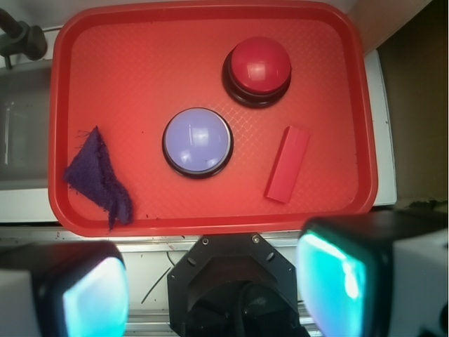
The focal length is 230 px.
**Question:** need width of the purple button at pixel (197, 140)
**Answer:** 7.8 cm.

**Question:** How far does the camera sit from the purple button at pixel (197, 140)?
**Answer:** 25.9 cm.

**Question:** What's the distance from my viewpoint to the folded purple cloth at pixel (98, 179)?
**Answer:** 26.3 cm.

